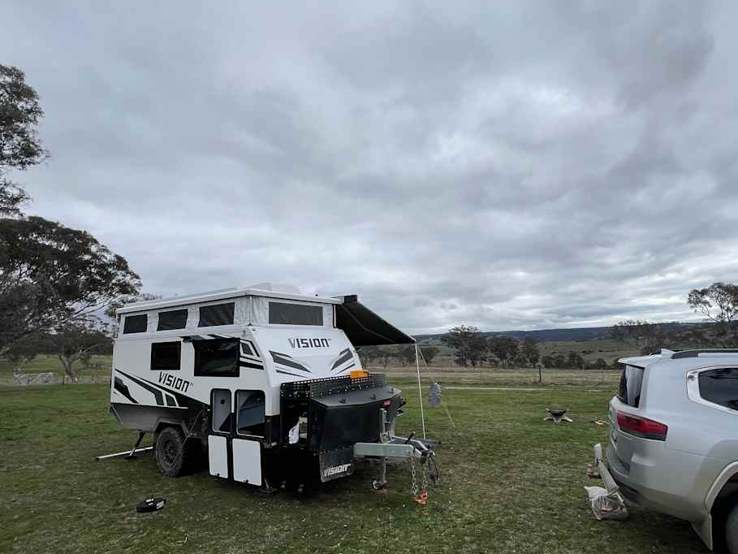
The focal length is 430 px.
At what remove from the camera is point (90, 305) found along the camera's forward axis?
3107 cm

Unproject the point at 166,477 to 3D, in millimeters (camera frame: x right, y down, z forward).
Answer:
(-3323, 3360, 7354)

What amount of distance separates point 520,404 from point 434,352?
56.4 meters

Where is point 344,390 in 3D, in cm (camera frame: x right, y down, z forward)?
(-32, 170, 637)

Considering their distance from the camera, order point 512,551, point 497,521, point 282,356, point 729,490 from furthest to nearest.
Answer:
point 282,356, point 497,521, point 512,551, point 729,490

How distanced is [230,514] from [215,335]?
2.49 meters

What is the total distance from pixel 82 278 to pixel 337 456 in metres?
30.4

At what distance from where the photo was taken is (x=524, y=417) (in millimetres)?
11890

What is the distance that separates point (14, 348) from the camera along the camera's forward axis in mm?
34574

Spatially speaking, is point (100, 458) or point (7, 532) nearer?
point (7, 532)

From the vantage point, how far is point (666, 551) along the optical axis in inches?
156

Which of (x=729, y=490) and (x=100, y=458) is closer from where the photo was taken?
(x=729, y=490)

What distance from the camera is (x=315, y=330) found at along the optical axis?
7.29 meters

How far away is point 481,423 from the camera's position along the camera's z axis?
11222mm

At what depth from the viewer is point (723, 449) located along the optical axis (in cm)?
337

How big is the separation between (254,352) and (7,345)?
2696 cm

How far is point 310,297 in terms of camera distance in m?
7.44

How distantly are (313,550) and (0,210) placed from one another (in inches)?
710

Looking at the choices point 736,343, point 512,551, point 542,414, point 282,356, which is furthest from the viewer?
point 736,343

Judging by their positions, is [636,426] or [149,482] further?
[149,482]

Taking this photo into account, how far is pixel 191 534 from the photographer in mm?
5020

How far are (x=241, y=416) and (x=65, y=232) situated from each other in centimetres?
2945

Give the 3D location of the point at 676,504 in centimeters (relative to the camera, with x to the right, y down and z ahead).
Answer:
(272, 202, 352)
